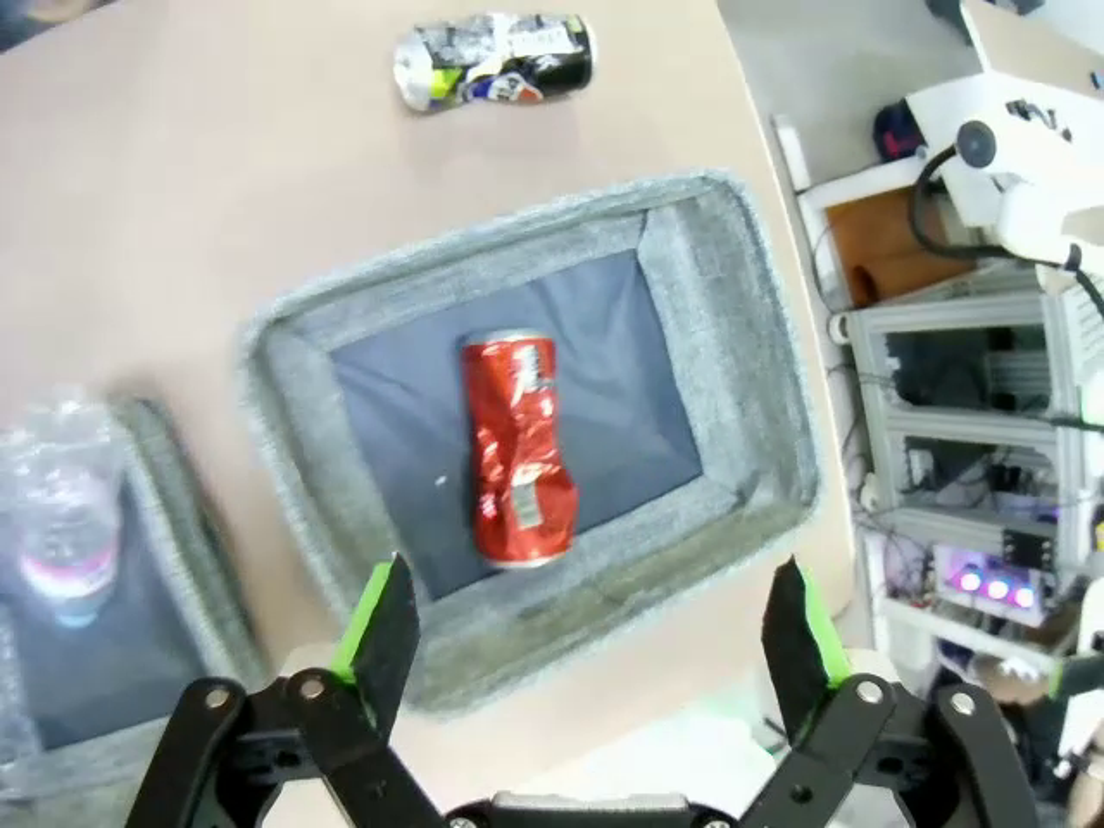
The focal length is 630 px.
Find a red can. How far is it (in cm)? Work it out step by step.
Position in the image: (520, 452)
Opposite edges: (511, 329), (529, 566)
Span in the image = sqrt((529 - 511)^2 + (566 - 329)^2) = 238 px
Real span: about 12.6 cm
Distance from the camera = focal length * real span / span in the image = 630 * 12.6 / 238 = 33.4 cm
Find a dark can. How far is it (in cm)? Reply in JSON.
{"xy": [495, 59], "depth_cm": 31.2}
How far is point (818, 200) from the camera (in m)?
1.46
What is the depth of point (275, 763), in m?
0.09
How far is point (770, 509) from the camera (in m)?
0.39
